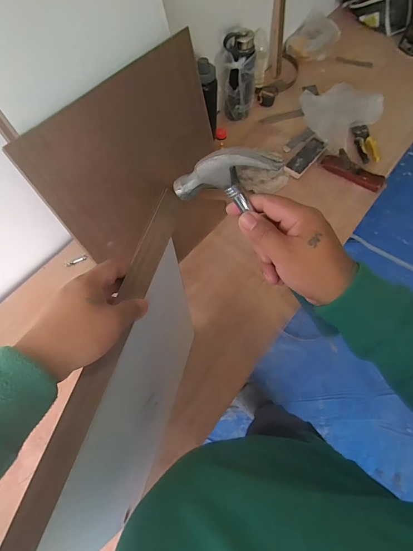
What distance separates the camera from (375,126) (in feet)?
3.630

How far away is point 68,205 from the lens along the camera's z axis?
1.912ft

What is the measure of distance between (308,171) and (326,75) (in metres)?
0.504

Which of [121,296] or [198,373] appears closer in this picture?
[121,296]

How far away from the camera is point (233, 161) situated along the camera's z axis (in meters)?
0.287

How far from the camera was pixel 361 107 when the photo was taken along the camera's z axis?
107.2cm

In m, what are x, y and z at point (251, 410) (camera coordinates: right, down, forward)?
(0.174, 0.525, 1.257)

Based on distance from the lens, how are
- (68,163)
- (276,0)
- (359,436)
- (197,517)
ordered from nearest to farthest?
(197,517)
(68,163)
(276,0)
(359,436)

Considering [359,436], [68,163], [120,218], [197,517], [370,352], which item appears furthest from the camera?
[359,436]

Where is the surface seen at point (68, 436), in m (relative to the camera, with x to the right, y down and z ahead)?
(-0.126, 0.147, 0.296)

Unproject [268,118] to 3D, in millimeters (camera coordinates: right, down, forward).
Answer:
(220, -555, 1145)

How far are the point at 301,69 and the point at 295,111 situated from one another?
9.66 inches

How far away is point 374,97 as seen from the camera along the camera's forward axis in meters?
1.086

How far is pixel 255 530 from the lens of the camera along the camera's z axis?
0.217m

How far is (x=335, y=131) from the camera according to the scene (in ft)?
3.370

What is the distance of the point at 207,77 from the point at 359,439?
1345mm

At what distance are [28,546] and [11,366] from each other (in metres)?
0.155

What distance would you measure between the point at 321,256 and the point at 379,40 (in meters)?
1.542

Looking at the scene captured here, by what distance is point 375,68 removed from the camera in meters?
1.211

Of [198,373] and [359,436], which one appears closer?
[198,373]

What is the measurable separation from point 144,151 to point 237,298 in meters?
0.409

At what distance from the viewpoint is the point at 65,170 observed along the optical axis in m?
0.556

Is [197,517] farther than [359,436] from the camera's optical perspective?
No
